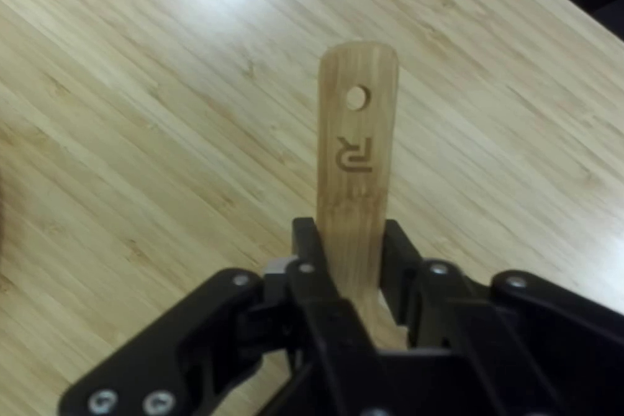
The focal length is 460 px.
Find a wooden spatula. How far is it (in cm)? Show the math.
Position in the image: (357, 76)
Endpoints: (317, 185), (387, 191)
Span in the image = √((387 - 317)² + (191 - 185)²) = 70 px
Physical span ≈ 2.2 cm
Depth = focal length · physical span / span in the image = 460 · 2.2 / 70 = 14.5 cm
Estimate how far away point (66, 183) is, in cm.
22.4
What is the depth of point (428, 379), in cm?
8.8
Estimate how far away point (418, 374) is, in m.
0.090
